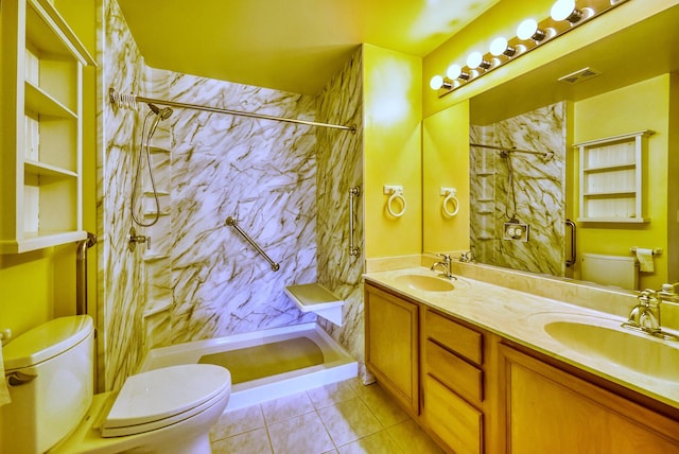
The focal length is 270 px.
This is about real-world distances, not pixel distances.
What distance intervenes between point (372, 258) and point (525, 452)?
129 cm

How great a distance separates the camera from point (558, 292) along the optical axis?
1.36 m

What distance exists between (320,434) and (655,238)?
6.24 feet

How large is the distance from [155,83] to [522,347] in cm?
315

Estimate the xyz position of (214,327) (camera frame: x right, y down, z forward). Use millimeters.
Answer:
(-1193, 960, 2568)

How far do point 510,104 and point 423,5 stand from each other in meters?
0.80

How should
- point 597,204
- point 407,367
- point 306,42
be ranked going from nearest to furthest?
point 597,204, point 407,367, point 306,42

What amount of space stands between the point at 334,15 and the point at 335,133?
0.89 metres

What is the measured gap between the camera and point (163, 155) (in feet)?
7.72

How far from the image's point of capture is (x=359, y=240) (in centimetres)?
209

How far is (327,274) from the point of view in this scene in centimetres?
269

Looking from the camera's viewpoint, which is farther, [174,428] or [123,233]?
[123,233]

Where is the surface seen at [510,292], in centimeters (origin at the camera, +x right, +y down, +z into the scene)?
(97, 37, 153)

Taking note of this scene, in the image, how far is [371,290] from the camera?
193cm

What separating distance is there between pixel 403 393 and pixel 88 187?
2.03 meters

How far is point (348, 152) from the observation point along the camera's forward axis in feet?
7.30

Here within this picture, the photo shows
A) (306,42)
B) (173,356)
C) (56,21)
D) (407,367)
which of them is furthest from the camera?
(173,356)

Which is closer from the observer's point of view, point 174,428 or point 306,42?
point 174,428

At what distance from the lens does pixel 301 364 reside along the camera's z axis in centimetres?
227

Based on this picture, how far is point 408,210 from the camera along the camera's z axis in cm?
219

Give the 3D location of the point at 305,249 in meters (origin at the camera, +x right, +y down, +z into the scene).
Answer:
(-0.38, 0.25, 2.92)

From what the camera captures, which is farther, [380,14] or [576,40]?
[380,14]

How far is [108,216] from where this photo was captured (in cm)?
142
